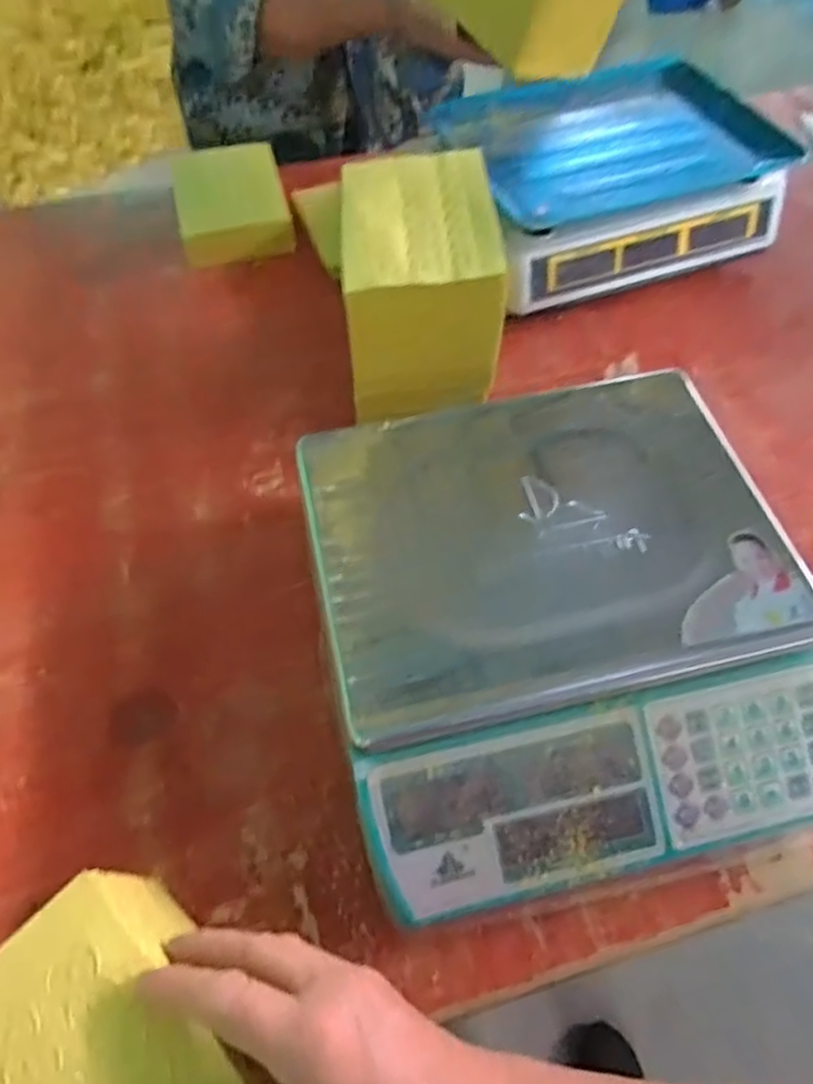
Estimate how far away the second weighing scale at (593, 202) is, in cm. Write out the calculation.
Edges: (501, 222), (802, 147)
True span ≈ 33.3 cm
Span in pixels = sqrt((802 - 501)^2 + (222 - 147)^2) = 310 px
Focal length ≈ 700 px
Distance = focal length * true span / span in pixels = 700 * 33.3 / 310 = 75.2 cm
